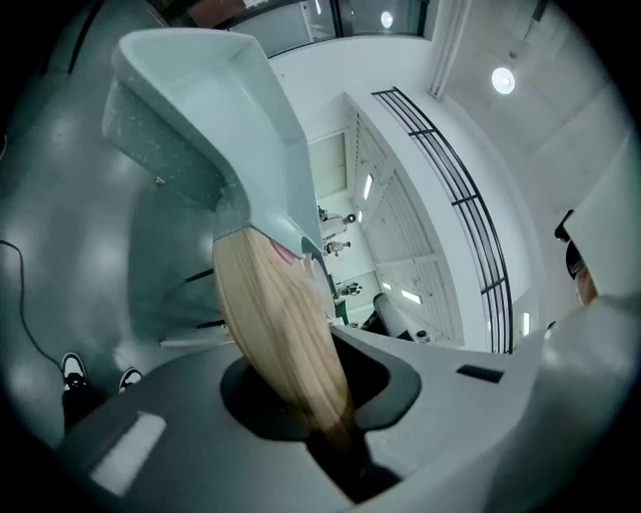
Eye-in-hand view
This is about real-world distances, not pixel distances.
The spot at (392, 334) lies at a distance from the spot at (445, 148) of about 11.6 ft.
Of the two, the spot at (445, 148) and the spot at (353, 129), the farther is the spot at (353, 129).
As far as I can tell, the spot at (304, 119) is 9.4 ft from the camera.
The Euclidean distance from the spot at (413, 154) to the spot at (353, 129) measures 8.0 ft.
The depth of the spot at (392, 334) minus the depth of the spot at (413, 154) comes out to -6.0 ft.
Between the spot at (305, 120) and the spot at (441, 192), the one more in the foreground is the spot at (441, 192).
